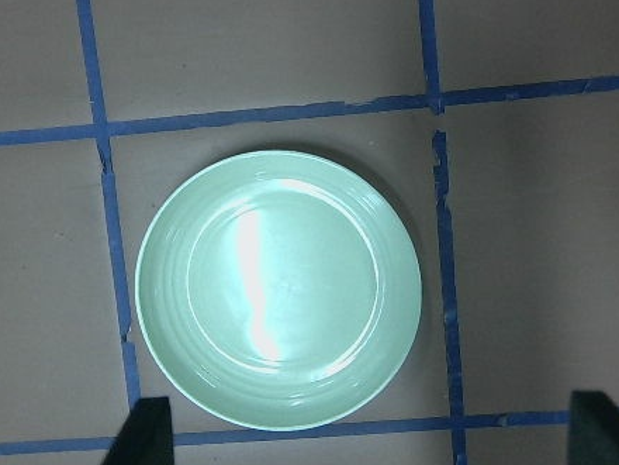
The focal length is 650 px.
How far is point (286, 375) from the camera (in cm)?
48.7
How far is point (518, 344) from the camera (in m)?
0.482
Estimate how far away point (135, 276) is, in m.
0.470
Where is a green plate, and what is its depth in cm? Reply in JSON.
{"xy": [277, 285], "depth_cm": 48.1}
